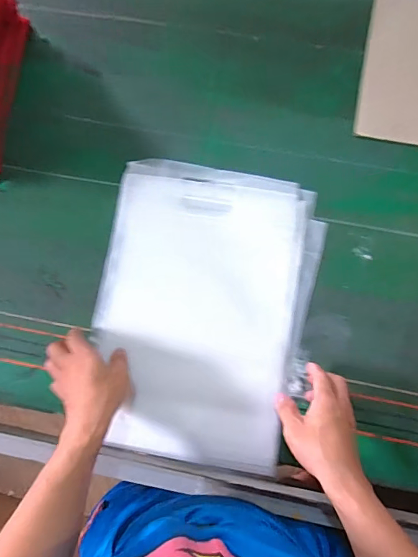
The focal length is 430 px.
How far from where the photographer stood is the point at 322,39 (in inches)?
26.64

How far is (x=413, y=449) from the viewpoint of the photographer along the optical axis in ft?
1.696

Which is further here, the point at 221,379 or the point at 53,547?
the point at 221,379

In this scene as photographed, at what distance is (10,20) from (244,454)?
68.4 cm

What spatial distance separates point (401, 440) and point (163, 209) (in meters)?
0.438

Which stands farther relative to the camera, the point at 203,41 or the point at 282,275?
the point at 203,41

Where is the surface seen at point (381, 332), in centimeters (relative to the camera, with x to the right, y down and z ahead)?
(23.5, 7.5, 57.4)

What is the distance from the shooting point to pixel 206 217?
0.605 meters

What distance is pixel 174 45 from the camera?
693 mm

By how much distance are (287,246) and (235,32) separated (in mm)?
346

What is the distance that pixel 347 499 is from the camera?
1.306 feet

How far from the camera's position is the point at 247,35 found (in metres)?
0.680

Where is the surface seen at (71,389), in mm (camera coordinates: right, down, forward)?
(-158, 128, 477)

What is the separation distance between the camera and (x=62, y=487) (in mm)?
398

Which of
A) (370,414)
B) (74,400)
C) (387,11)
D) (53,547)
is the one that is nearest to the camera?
(53,547)

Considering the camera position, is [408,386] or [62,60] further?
[62,60]

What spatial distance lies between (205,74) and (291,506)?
62.8 centimetres

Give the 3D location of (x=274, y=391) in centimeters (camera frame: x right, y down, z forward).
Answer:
(8.6, 15.0, 55.0)

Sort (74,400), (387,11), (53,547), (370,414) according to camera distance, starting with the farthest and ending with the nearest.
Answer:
(387,11) > (370,414) > (74,400) > (53,547)

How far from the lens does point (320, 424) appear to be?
43.8cm

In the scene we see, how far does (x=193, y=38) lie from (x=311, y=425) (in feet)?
1.949

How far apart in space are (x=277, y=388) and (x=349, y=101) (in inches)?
17.22

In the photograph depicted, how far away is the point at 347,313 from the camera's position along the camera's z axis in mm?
581
